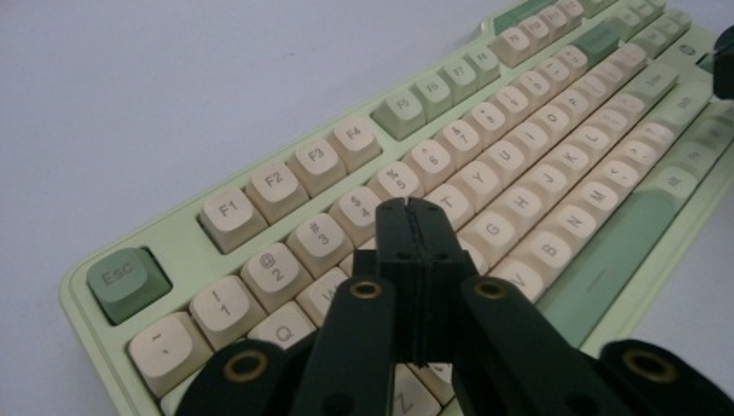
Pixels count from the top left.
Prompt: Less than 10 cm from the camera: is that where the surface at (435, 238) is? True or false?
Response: True.

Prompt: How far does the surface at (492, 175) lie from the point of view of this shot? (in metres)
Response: It's 0.154 m away.

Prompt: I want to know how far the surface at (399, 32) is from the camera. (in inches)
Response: The surface at (399, 32) sits about 10.4 in away.

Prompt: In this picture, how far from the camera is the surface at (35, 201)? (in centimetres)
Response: It's roughly 17.1 cm from the lens.

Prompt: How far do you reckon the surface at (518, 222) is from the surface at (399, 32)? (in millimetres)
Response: It's about 180 mm.

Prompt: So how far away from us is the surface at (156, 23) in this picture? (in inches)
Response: Maybe 10.0 in.

